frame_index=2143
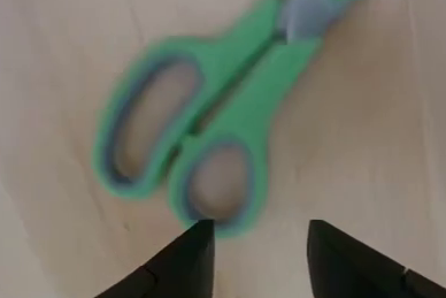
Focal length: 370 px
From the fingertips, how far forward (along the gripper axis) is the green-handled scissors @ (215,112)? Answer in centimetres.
5.0 cm ahead.
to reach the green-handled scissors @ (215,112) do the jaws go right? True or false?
False
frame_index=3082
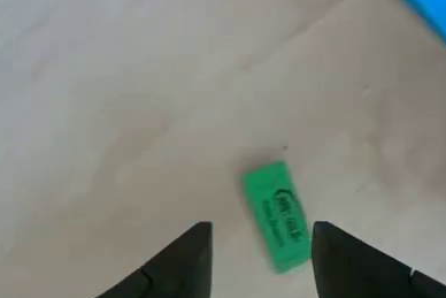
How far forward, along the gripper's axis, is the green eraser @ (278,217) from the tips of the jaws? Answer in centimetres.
About 4.8 cm, forward only.
